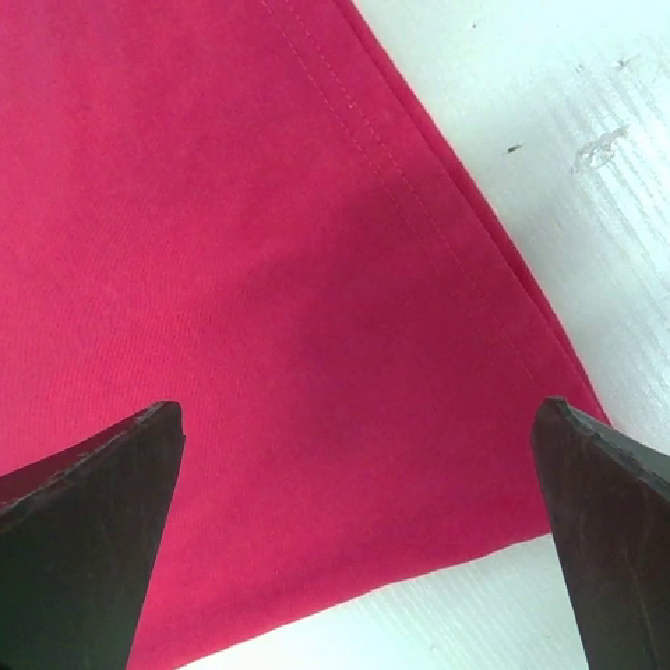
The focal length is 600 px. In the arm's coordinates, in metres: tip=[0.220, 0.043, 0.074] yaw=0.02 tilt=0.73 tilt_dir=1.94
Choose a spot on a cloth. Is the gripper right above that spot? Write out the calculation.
Cloth: pixel (124, 203)
Spot straight below the gripper: (405, 351)
Error right in the image: about -0.108 m
Error up in the image: about 0.050 m
Image right, in the arm's axes = (cos(yaw), sin(yaw)) = (cos(0.02), sin(0.02)) = (1.000, 0.020)
Image up, in the arm's axes = (-sin(yaw), cos(yaw)) = (-0.020, 1.000)
Move = error right * image right + error up * image up = -0.108 * (1.000, 0.020) + 0.050 * (-0.020, 1.000) = (-0.109, 0.048) m
Target = tip + move = (0.220, 0.043) + (-0.109, 0.048) = (0.111, 0.091) m
Distance to move = sqrt((-0.109)^2 + 0.048^2) = 0.119 m
Lined up (within 0.02 m)? 0.119 >= 0.02, so no
